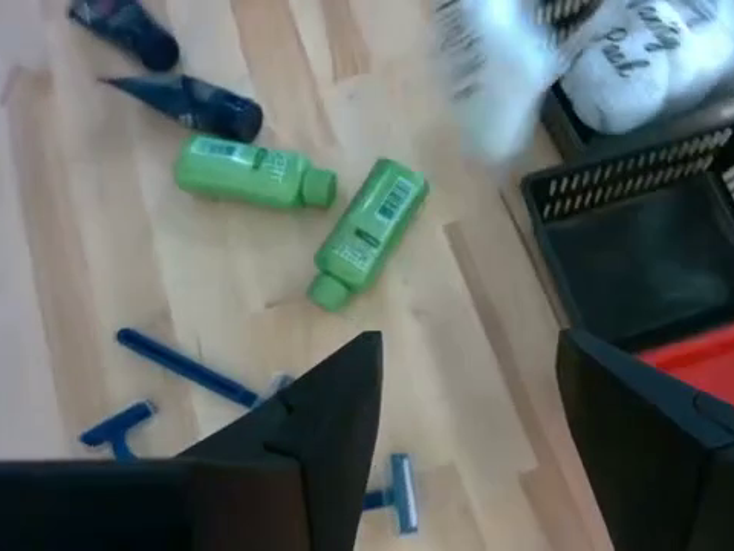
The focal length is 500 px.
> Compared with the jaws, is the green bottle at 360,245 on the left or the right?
Left
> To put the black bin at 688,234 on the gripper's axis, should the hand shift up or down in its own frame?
Down
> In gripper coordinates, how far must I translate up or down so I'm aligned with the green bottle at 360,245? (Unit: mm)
Down: 31 millimeters
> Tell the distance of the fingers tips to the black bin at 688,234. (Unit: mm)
261 millimeters
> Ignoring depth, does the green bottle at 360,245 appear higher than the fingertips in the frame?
Yes
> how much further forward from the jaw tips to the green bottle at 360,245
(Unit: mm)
182 millimeters
